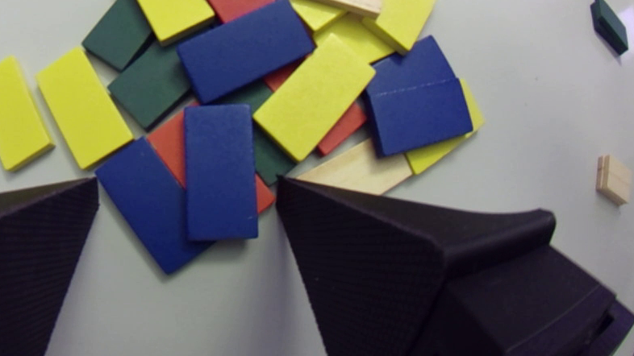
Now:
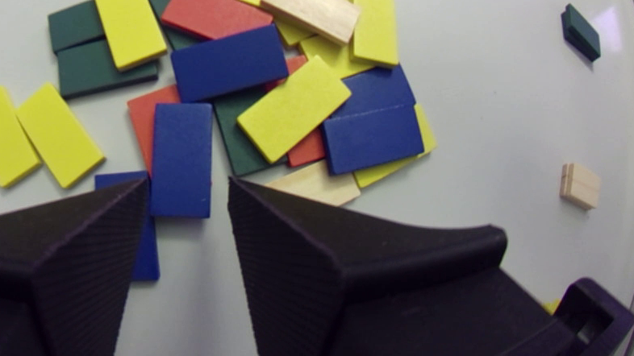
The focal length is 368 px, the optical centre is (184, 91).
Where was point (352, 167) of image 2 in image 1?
[403, 146]
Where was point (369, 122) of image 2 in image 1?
[418, 98]
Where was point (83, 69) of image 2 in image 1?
[106, 38]
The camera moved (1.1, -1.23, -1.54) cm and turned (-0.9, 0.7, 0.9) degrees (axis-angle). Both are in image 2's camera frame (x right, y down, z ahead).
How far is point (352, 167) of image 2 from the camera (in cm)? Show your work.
In image 1: (403, 146)
Lens distortion: too large to triangulate
Estimated depth: about 12.3 cm
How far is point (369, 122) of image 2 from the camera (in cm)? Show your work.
In image 1: (418, 98)
Lens distortion: too large to triangulate
Estimated depth: about 12.9 cm
